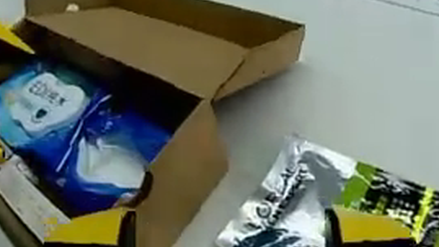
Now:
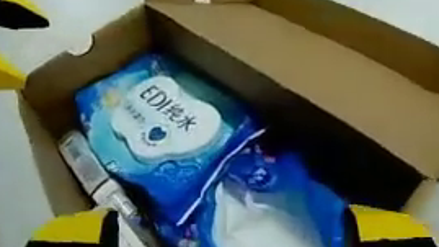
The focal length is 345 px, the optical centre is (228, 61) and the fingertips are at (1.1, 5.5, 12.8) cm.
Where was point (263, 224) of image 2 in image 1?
[110, 157]
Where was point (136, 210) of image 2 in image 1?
[33, 172]
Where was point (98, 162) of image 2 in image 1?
[4, 144]
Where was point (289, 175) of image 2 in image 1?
[128, 122]
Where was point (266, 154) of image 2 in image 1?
[116, 113]
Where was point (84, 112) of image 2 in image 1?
out of view
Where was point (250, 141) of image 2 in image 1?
[101, 104]
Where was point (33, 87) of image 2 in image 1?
out of view
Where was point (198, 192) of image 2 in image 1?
[68, 145]
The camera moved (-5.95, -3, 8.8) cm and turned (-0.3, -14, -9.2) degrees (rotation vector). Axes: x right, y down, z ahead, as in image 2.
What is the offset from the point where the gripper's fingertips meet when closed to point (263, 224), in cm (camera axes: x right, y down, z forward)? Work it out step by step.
Same point in image 1: (110, 157)
Lens distortion: too large to triangulate
Depth ≈ 18.0 cm
Right of the camera ≈ 2.0 cm
Down from the camera ≈ 9.3 cm
From the fingertips = (right, down, depth) - fingertips = (2.0, 9.3, 18.0) - (1.1, 5.5, 12.8) = (0.9, 3.8, 5.2) cm
Is that point where the fingertips would close? no
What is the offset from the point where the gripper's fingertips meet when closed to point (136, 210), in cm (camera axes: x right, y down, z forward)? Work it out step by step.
Same point in image 1: (33, 172)
Lens distortion: significant, but it mostly cancels in the depth
With the camera's turn undone = (33, 172) rotated by (0.3, 14, 9.2) degrees = (119, 136)
Shift in y = 136 - 210 = -74 px
Pixels from centre = 136 - 61 = 75 px
Depth = (focal length * move down - pixels from centre * move ahead) / shift = (345 * (-3) - 75 * 8.8) / (-74) = (-1035 - 660) / (-74) = -1695 / (-74) = 22.9 cm
Right of the camera ≈ -6.8 cm
Down from the camera ≈ 10.9 cm
From the fingertips = (right, down, depth) - fingertips = (-6.8, 10.9, 22.9) - (1.1, 5.5, 12.8) = (-7.9, 5.4, 10.1) cm
Is that point where the fingertips would close? no
